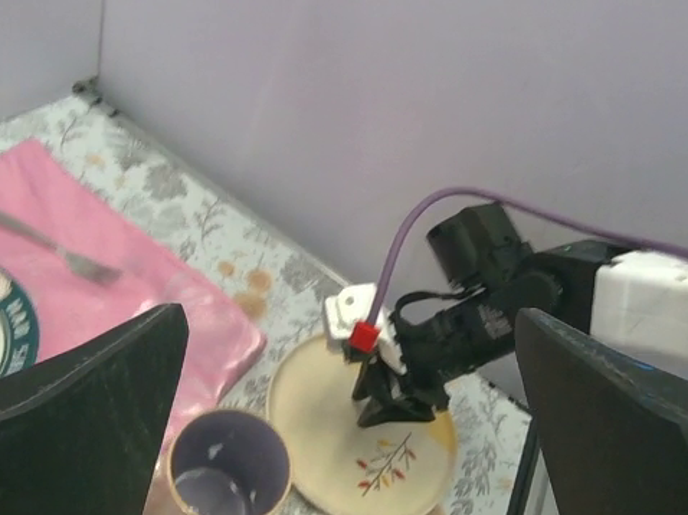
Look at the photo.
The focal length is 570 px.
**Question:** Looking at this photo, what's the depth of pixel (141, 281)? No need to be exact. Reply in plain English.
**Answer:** The range from the camera to pixel (141, 281) is 575 mm.

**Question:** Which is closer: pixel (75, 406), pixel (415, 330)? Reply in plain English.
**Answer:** Of pixel (415, 330) and pixel (75, 406), the one nearer the lens is pixel (75, 406).

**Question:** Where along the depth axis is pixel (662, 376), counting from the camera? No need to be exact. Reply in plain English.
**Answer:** Pixel (662, 376) sits 96 mm from the camera.

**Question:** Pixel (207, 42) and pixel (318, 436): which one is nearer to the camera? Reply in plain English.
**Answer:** For pixel (207, 42) versus pixel (318, 436), closer to the camera is pixel (318, 436).

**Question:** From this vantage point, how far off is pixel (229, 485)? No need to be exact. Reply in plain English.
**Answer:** In camera coordinates, pixel (229, 485) has a depth of 461 mm.

